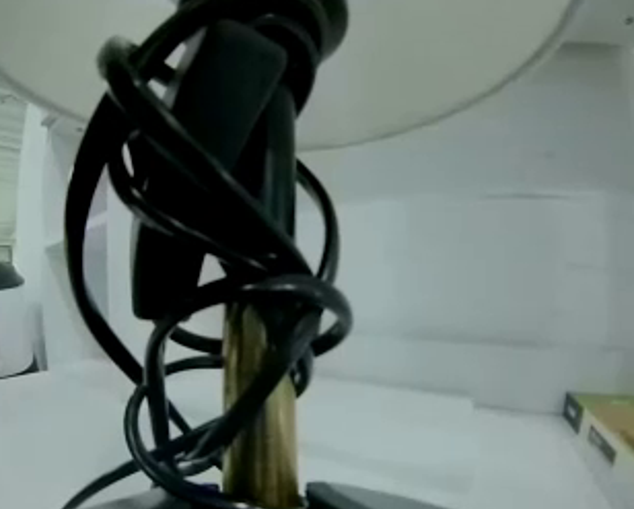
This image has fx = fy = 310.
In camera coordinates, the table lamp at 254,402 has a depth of 0.073 meters.
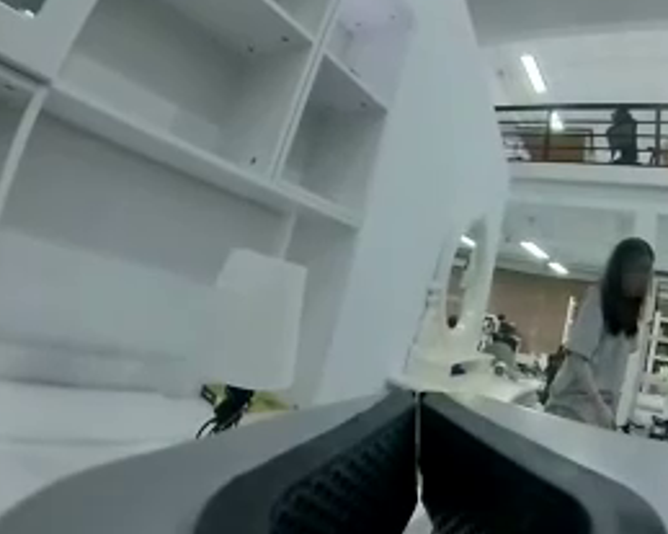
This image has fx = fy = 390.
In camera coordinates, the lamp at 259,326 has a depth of 0.522 meters.
